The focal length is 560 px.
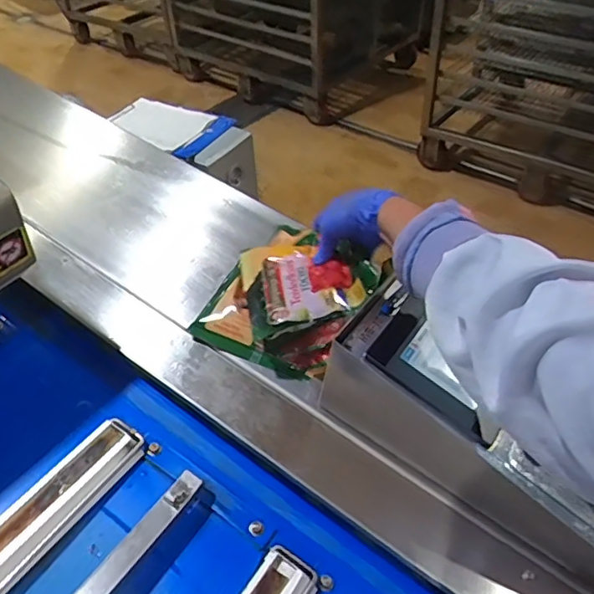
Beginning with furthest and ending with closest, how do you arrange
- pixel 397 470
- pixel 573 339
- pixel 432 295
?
pixel 397 470, pixel 432 295, pixel 573 339

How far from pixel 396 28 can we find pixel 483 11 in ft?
2.421

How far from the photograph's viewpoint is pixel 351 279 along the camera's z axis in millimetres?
626

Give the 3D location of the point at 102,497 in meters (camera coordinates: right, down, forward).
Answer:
(-0.196, 0.202, 0.564)

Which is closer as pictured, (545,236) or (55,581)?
(55,581)

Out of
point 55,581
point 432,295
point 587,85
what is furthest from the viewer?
point 587,85

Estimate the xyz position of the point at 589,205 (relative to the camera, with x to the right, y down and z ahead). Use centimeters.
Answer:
(106.4, -33.3, 203.7)

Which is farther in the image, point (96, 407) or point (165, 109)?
point (165, 109)

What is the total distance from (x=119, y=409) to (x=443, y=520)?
0.369 m

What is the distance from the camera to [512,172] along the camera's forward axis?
7.142 feet

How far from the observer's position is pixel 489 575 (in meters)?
0.518

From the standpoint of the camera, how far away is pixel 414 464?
0.582m

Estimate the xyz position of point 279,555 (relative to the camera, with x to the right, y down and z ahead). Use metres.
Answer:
(-0.017, 0.247, 0.535)

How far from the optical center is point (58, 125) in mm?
955

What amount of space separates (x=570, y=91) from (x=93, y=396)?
1.746 metres

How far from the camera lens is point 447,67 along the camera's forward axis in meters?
2.025

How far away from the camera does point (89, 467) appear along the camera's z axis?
1.877 feet

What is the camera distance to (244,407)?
61.1cm

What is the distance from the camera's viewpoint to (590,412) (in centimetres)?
31.8

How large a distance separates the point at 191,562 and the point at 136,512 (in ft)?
0.249

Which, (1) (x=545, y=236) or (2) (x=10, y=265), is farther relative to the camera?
(1) (x=545, y=236)

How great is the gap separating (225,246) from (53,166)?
316mm

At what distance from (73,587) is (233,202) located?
0.538 m
